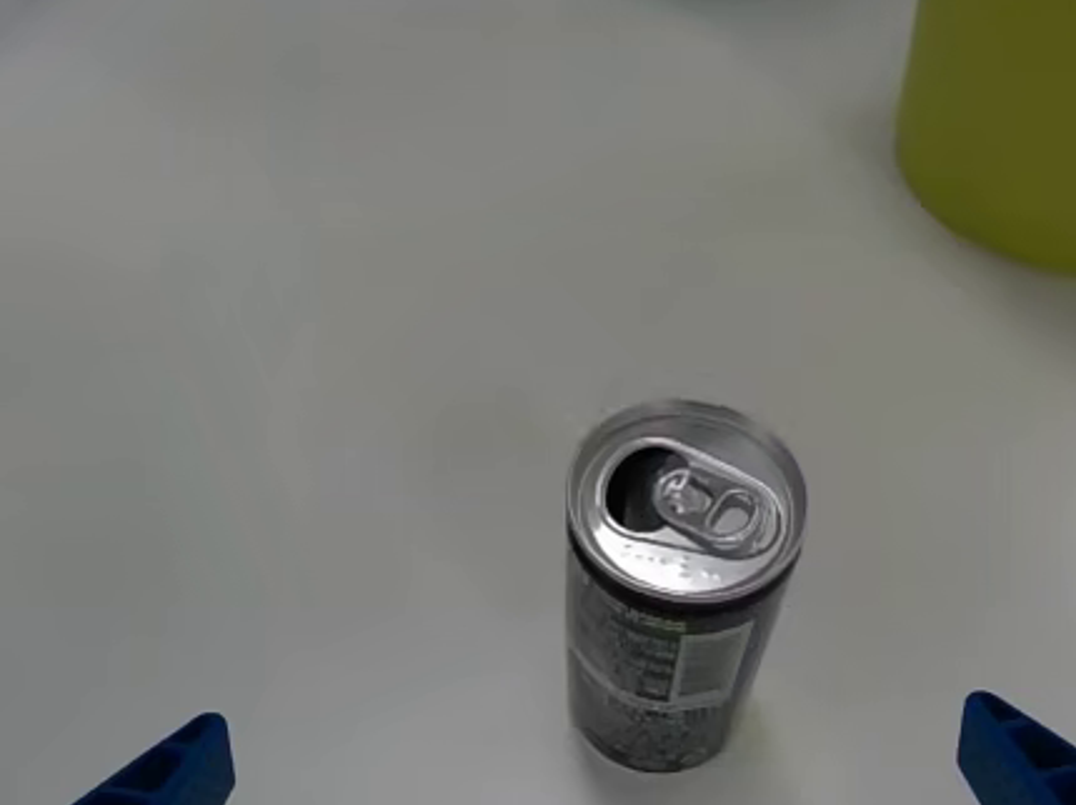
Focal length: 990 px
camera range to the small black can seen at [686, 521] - 207 millimeters
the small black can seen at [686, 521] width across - 46 millimeters
